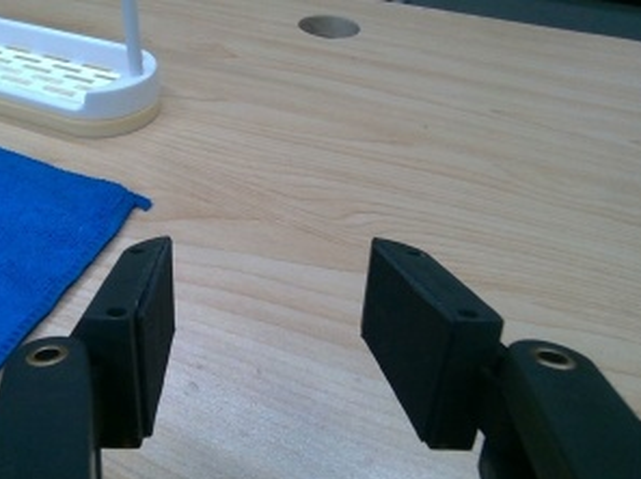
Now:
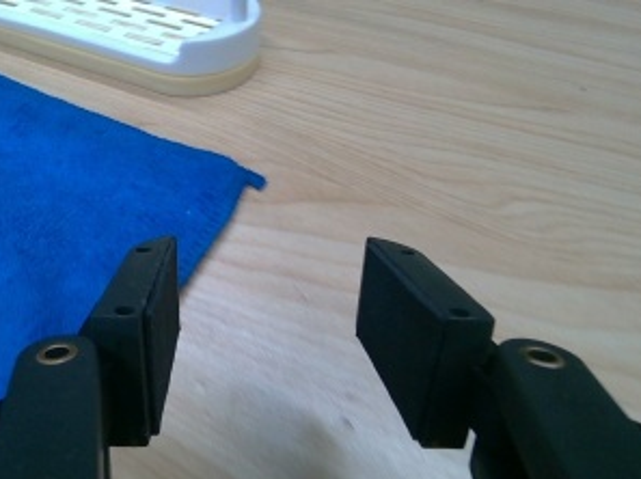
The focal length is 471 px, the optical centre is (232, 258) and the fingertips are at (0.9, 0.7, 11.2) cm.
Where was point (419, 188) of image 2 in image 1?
[280, 206]
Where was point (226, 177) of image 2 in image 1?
[115, 200]
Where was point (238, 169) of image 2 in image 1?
[127, 194]
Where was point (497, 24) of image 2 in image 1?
[365, 77]
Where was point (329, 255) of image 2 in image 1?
[197, 259]
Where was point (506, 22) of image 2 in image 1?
[372, 75]
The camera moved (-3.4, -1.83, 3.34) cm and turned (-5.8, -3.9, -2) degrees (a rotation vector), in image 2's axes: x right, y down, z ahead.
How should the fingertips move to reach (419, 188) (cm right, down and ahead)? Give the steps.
In image 1: (280, 206)
Lens distortion: small
Corrected for the turn = (280, 206) rotated by (5.8, 3.9, 2) degrees = (316, 159)
Shift in x = 316 - 419 = -103 px
Pixels from centre = 316 - 232 = 84 px
Depth = (focal length * move right - pixels from centre * move ahead) / shift = (471 * (-3.4) - 84 * 3.34) / (-103) = (-1601.4 - 280.56) / (-103) = -1881.96 / (-103) = 18.3 cm
Right of the camera = (x - centre x) * depth / focal length = (419 - 232) * 18.3 / 471 = 7.3 cm
Down from the camera = (y - centre y) * depth / focal length = (188 - 258) * 18.3 / 471 = -2.7 cm
From the fingertips = (right, down, depth) - fingertips = (7.3, -2.7, 18.3) - (0.9, 0.7, 11.2) = (6.4, -3.4, 7.1) cm
Between the fingers? no
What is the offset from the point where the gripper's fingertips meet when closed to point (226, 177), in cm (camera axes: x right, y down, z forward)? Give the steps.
In image 1: (115, 200)
Lens distortion: small
Corrected for the turn = (115, 200) rotated by (5.8, 3.9, 2) degrees = (150, 148)
Shift in x = 150 - 226 = -76 px
Pixels from centre = 150 - 232 = -82 px
Depth = (focal length * move right - pixels from centre * move ahead) / shift = (471 * (-3.4) - (-82) * 3.34) / (-76) = (-1601.4 - (-273.88)) / (-76) = -1327.52 / (-76) = 17.5 cm
Right of the camera = (x - centre x) * depth / focal length = (226 - 232) * 17.5 / 471 = -0.2 cm
Down from the camera = (y - centre y) * depth / focal length = (177 - 258) * 17.5 / 471 = -3.0 cm
From the fingertips = (right, down, depth) - fingertips = (-0.2, -3.0, 17.5) - (0.9, 0.7, 11.2) = (-1.1, -3.7, 6.3) cm
Between the fingers? no
